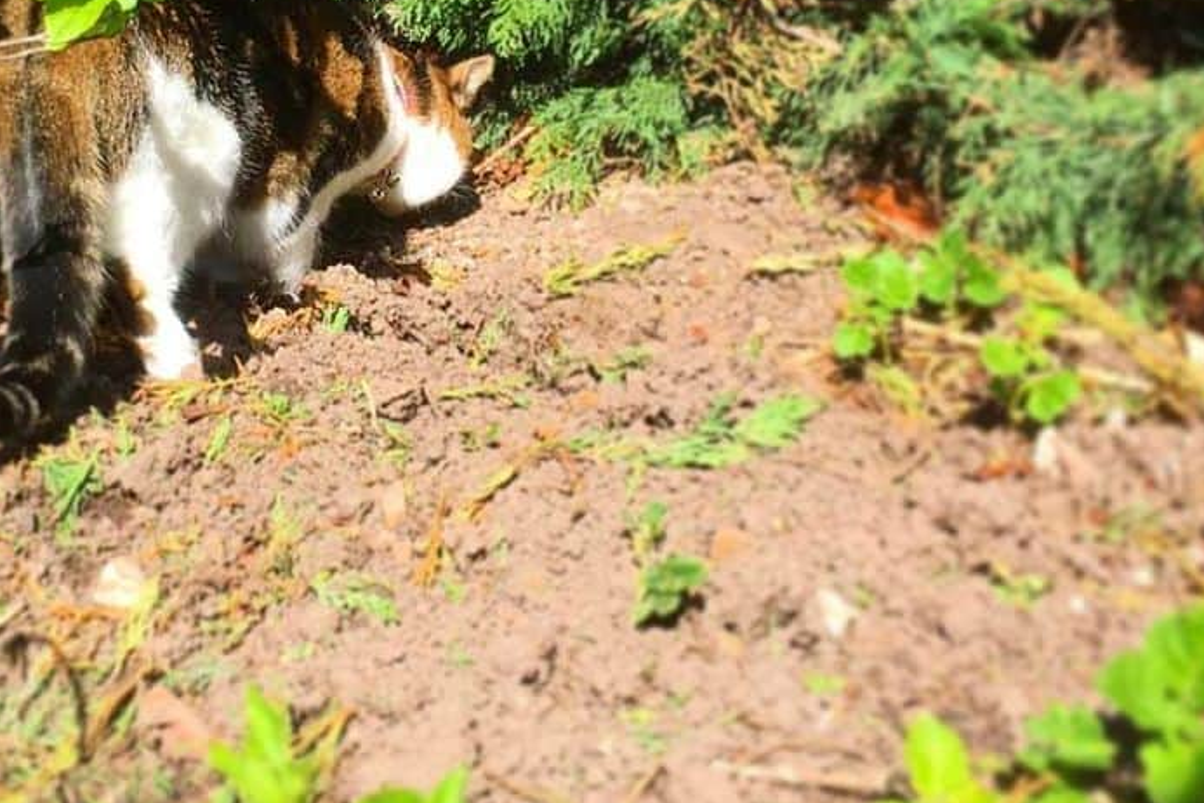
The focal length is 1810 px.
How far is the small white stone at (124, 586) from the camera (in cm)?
107.6
